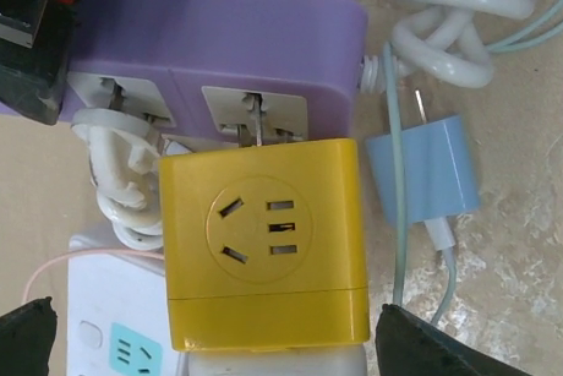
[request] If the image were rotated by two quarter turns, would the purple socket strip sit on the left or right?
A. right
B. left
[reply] A.
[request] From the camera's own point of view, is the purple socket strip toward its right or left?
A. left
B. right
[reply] A.
